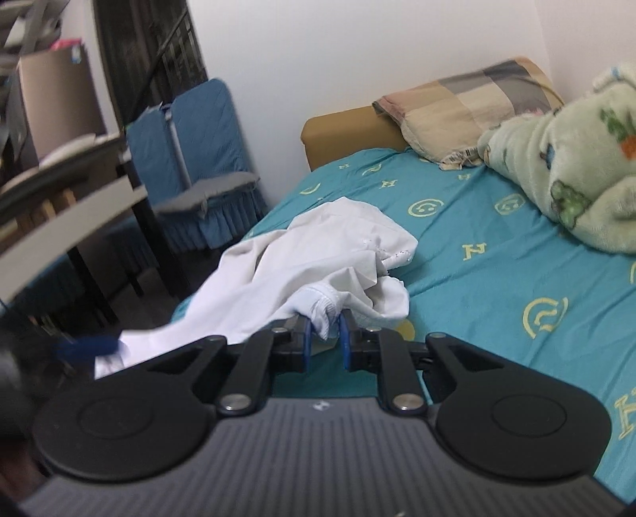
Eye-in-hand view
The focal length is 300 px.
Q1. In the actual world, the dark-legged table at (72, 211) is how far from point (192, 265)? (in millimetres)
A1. 926 millimetres

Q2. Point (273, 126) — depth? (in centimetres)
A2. 124.9 centimetres

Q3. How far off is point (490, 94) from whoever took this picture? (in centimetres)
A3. 75.6 centimetres

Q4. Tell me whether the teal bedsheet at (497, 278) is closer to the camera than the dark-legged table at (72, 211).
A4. yes

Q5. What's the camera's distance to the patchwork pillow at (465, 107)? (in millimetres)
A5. 769 millimetres

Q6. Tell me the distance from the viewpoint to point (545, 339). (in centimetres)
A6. 23.3 centimetres

